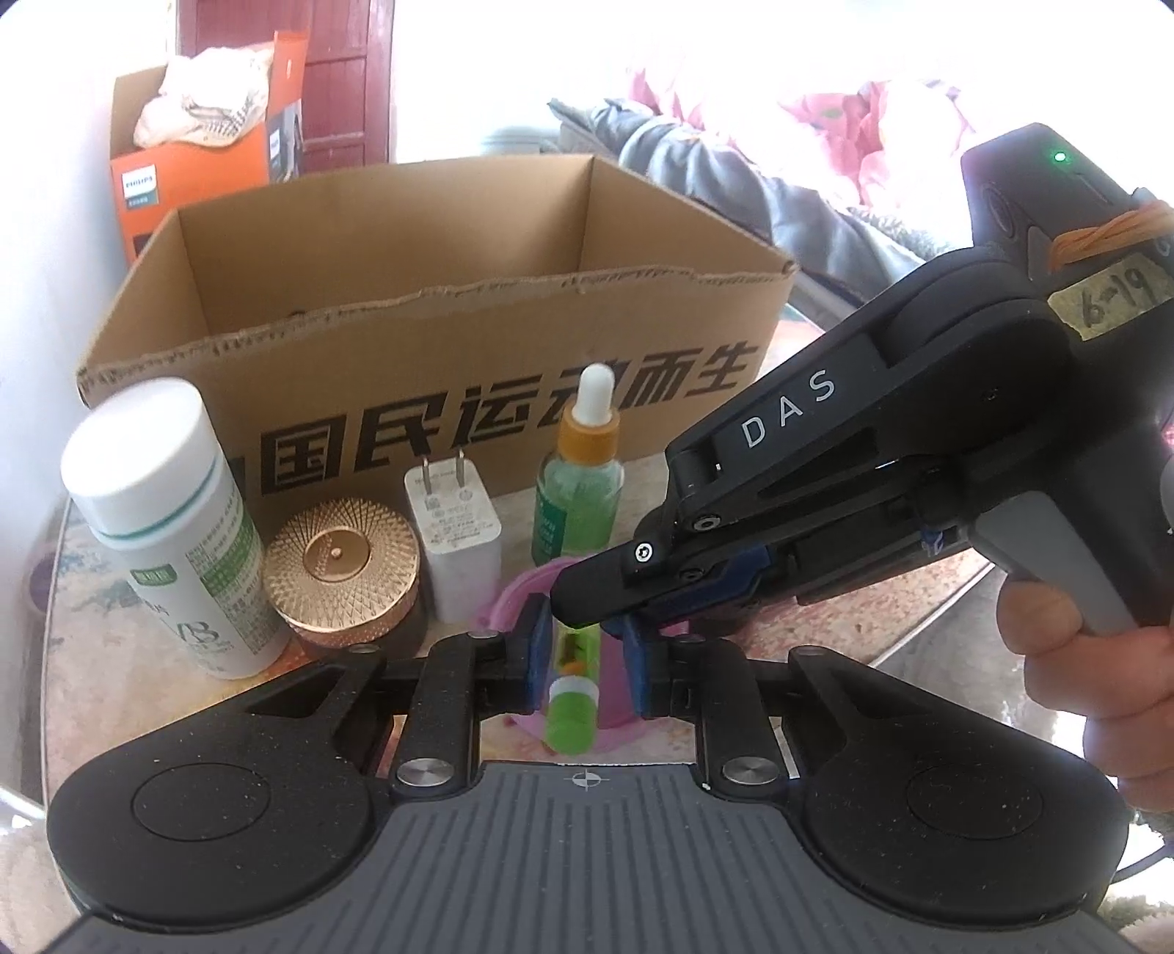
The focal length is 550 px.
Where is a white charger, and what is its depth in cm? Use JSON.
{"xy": [454, 514], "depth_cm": 17.8}
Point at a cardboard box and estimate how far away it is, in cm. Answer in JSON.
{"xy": [356, 323], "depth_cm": 15.2}
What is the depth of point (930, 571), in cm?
24.7
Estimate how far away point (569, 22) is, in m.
1.38
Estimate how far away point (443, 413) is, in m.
0.20
